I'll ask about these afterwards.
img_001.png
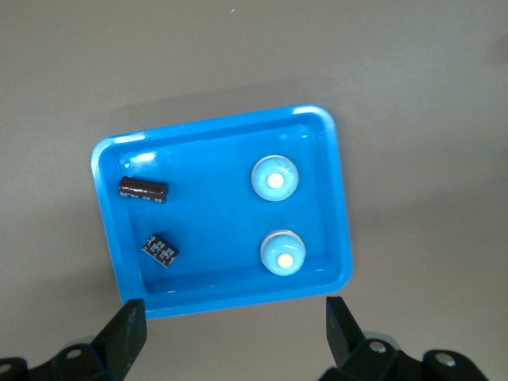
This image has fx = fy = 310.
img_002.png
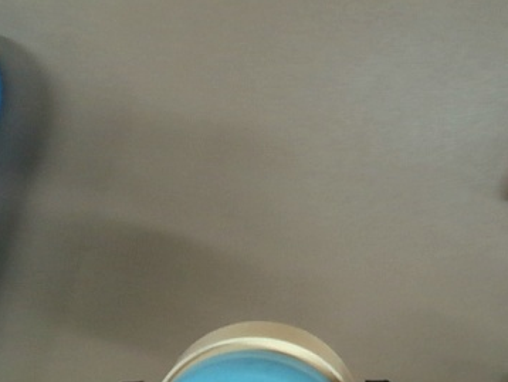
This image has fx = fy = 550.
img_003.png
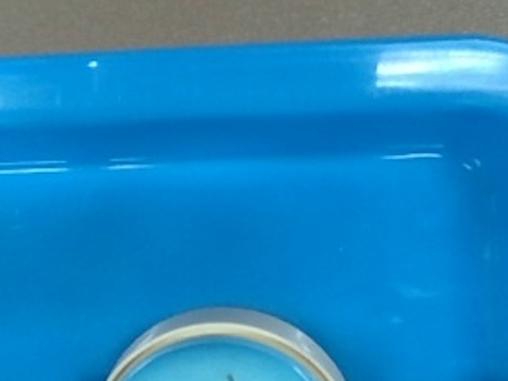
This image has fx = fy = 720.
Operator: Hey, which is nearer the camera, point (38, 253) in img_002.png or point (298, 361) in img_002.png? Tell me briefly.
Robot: The nearer one is point (298, 361) in img_002.png.
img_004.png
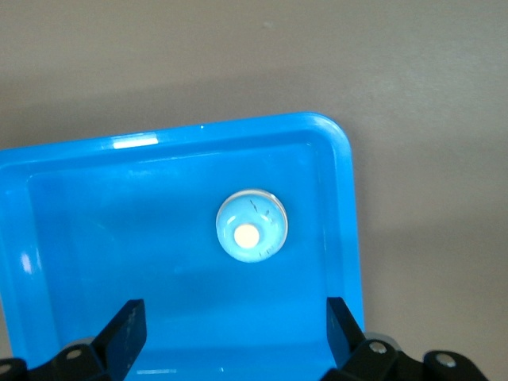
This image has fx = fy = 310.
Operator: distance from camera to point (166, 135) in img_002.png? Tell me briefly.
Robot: Roughly 29.6 cm.
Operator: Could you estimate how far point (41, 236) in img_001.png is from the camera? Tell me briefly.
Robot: Somewhere near 45.8 cm.
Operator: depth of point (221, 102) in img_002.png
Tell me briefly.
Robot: I'd estimate 29.3 cm.
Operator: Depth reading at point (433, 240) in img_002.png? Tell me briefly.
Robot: Approximately 29.9 cm.
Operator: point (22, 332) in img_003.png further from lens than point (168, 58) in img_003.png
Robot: yes
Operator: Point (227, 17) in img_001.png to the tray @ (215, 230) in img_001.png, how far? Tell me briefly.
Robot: That's roughly 29.8 cm.
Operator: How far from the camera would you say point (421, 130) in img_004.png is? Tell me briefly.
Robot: Close to 26.5 cm.
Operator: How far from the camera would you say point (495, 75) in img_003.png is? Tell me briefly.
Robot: Roughly 13.9 cm from the viewpoint.
